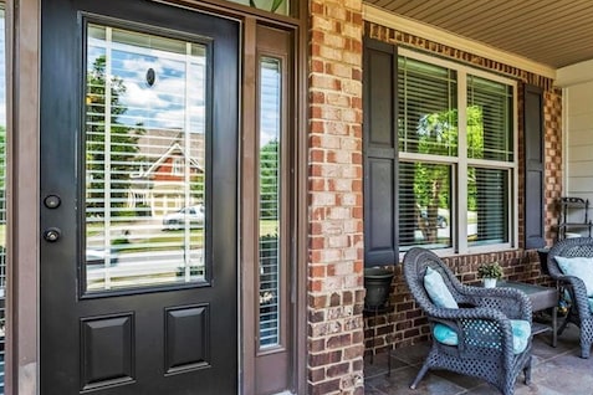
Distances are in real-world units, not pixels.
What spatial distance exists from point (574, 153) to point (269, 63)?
4.38 m

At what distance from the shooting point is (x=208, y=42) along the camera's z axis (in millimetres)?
2152

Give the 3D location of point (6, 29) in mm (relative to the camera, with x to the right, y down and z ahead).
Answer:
(-1208, -704, 1756)

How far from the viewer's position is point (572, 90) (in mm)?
4824

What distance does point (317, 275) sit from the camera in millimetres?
2234

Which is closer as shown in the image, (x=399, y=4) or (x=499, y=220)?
(x=399, y=4)

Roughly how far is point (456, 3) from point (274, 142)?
213cm

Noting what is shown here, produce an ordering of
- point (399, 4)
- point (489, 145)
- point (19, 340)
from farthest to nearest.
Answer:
point (489, 145) > point (399, 4) > point (19, 340)

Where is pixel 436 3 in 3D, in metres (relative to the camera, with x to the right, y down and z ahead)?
(1.16, -1.59, 3.24)

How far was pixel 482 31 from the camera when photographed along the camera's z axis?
3.74m

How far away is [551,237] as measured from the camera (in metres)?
4.72

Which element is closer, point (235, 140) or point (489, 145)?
point (235, 140)

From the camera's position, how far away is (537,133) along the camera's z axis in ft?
14.7

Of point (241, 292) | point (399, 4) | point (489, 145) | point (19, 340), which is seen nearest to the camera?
point (19, 340)

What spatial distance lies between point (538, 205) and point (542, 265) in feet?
2.31

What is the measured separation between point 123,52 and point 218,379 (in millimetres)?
1733

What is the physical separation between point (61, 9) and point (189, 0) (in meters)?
0.56

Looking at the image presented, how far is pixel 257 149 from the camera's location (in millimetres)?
2227

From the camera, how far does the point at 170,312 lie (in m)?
2.06

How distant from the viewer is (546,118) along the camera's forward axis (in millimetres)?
4731

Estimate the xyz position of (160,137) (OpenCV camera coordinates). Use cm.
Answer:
(-68, -30, 207)

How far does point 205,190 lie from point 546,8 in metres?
3.17

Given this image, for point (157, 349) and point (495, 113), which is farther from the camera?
point (495, 113)
